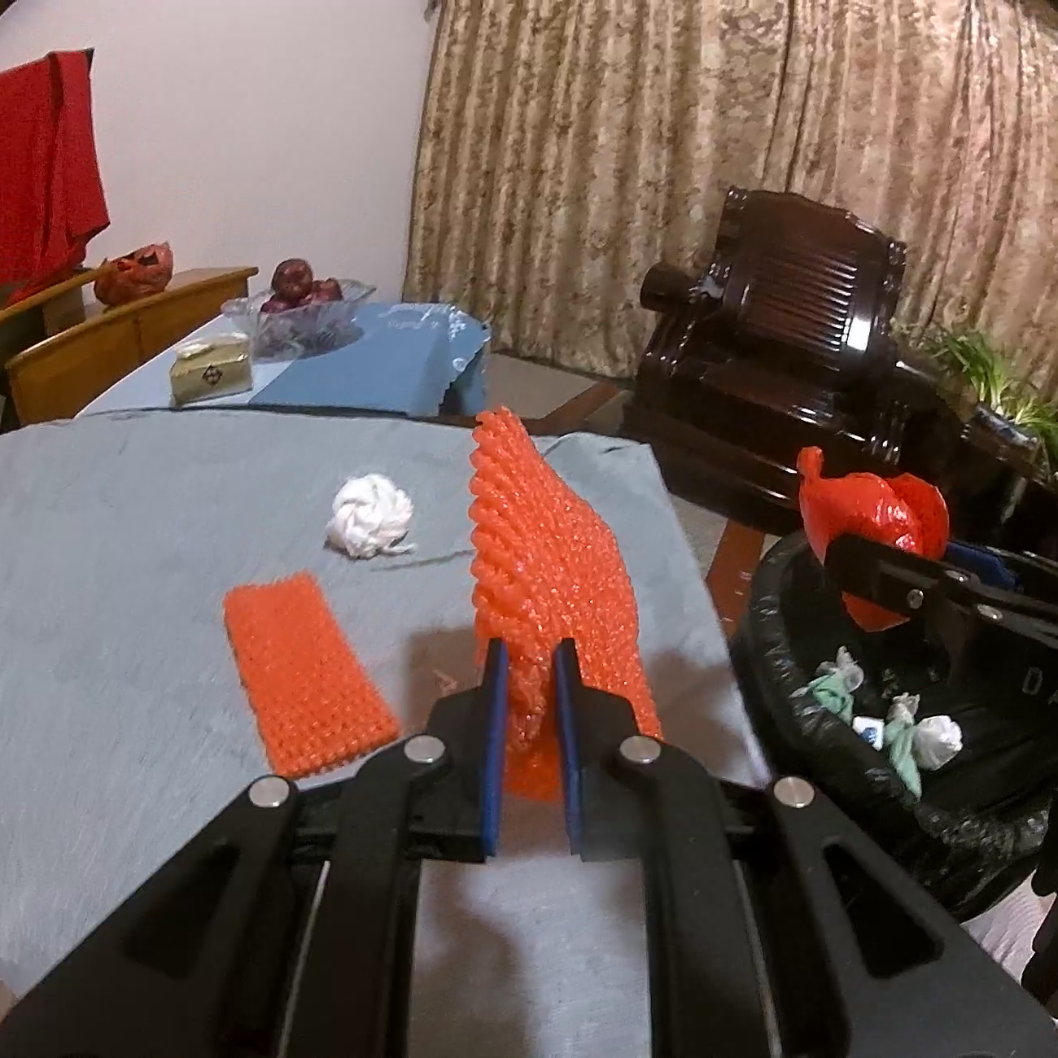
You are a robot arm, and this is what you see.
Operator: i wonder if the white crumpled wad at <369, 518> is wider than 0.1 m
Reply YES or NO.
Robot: NO
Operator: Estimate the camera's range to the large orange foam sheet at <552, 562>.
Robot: 0.146 m
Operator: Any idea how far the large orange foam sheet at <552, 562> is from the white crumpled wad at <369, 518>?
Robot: 0.225 m
